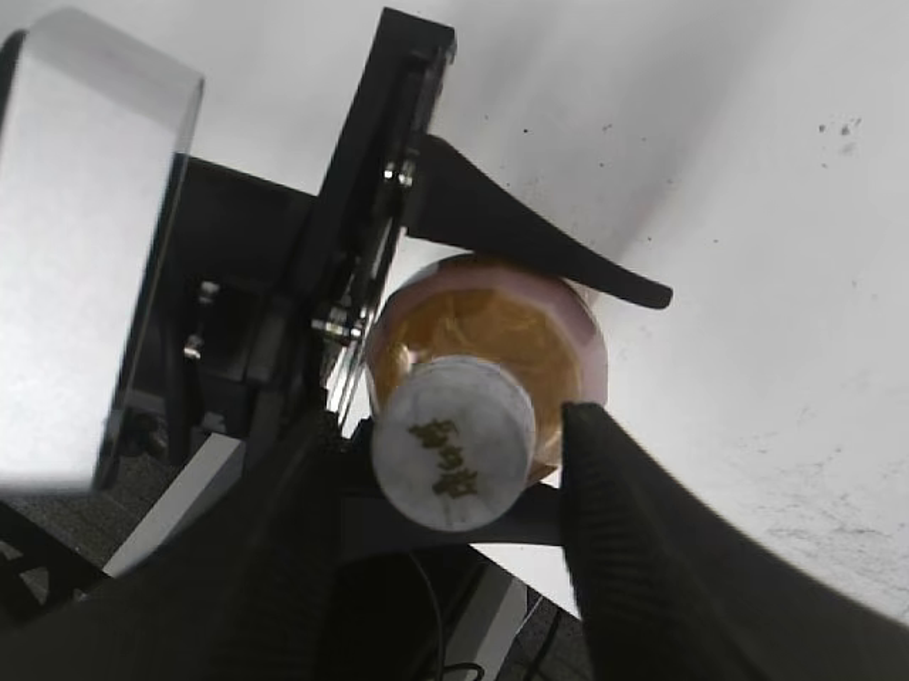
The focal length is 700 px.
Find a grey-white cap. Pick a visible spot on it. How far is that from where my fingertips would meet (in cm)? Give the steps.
Where the fingertips would meet: pixel (451, 460), depth ≈ 12.1 cm
Grey-white cap: pixel (456, 429), depth ≈ 11.9 cm
Forward = object depth - fingertip depth = 11.9 - 12.1 = -0.2 cm
Right of the fingertips ≈ 0.1 cm
Down from the fingertips ≈ -0.6 cm
Straight-line distance = √(forward² + right² + down²) = √((-0.2)² + 0.1² + (-0.6)²) = 0.6 cm
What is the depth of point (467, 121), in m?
0.33
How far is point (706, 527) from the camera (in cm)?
8.2
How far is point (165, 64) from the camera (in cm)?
10.1
